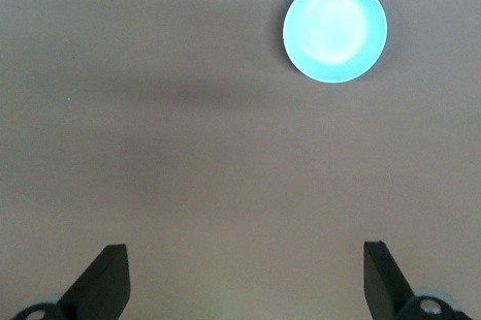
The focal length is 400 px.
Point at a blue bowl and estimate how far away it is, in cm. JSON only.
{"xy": [333, 32], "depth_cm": 49.9}
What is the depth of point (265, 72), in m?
0.521
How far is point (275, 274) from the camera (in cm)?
62.2
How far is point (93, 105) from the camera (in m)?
0.543
